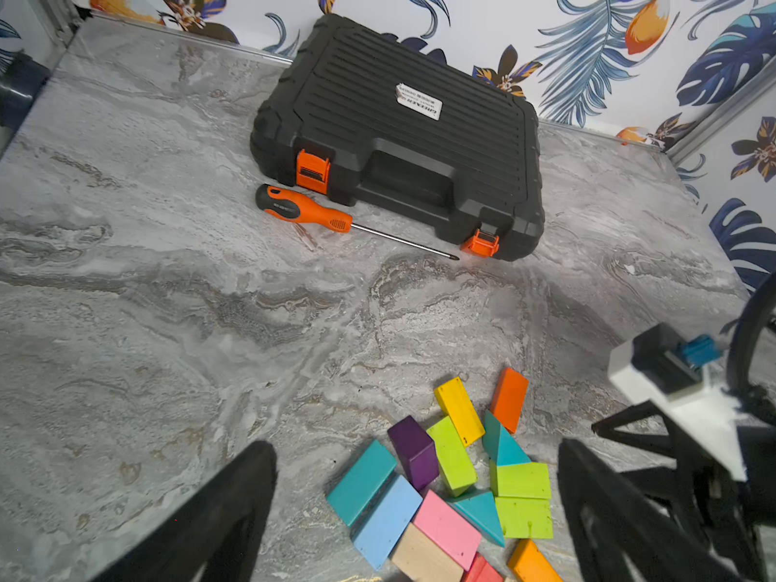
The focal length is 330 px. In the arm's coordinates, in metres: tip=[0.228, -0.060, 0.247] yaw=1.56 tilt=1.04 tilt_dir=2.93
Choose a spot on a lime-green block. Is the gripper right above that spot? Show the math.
Lime-green block: at (456, 467)
Going straight down, the gripper lands at: (334, 475)
Gap right in the picture: about 0.113 m
Gap up in the picture: about 0.005 m
Picture right, in the arm's axes = (cos(yaw), sin(yaw)) = (cos(1.56), sin(1.56)) = (0.011, 1.000)
Picture up, in the arm's axes = (-sin(yaw), cos(yaw)) = (-1.000, 0.011)
Move = gap right * picture right + gap up * picture up = 0.113 * (0.011, 1.000) + 0.005 * (-1.000, 0.011) = (-0.004, 0.113) m
Target = tip + move = (0.228, -0.060) + (-0.004, 0.113) = (0.224, 0.053) m
Distance to move = sqrt((-0.004)^2 + 0.113^2) = 0.113 m
Lined up (within 0.02 m)? 0.113 >= 0.02, so no
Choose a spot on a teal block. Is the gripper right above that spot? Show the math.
Teal block: at (349, 498)
Going straight down, the gripper lands at: (334, 475)
Gap right in the picture: about 0.012 m
Gap up in the picture: about -0.017 m
Picture right, in the arm's axes = (cos(yaw), sin(yaw)) = (cos(1.56), sin(1.56)) = (0.011, 1.000)
Picture up, in the arm's axes = (-sin(yaw), cos(yaw)) = (-1.000, 0.011)
Move = gap right * picture right + gap up * picture up = 0.012 * (0.011, 1.000) + (-0.017) * (-1.000, 0.011) = (0.017, 0.012) m
Target = tip + move = (0.228, -0.060) + (0.017, 0.012) = (0.245, -0.048) m
Distance to move = sqrt(0.017^2 + 0.012^2) = 0.021 m
Lined up (within 0.02 m)? 0.021 >= 0.02, so no
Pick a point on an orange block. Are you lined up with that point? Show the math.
Orange block: at (508, 401)
Going straight down, the gripper lands at: (334, 475)
Gap right in the picture: about 0.177 m
Gap up in the picture: about 0.066 m
Picture right, in the arm's axes = (cos(yaw), sin(yaw)) = (cos(1.56), sin(1.56)) = (0.011, 1.000)
Picture up, in the arm's axes = (-sin(yaw), cos(yaw)) = (-1.000, 0.011)
Move = gap right * picture right + gap up * picture up = 0.177 * (0.011, 1.000) + 0.066 * (-1.000, 0.011) = (-0.064, 0.178) m
Target = tip + move = (0.228, -0.060) + (-0.064, 0.178) = (0.164, 0.118) m
Distance to move = sqrt((-0.064)^2 + 0.178^2) = 0.189 m
Lined up (within 0.02 m)? 0.189 >= 0.02, so no
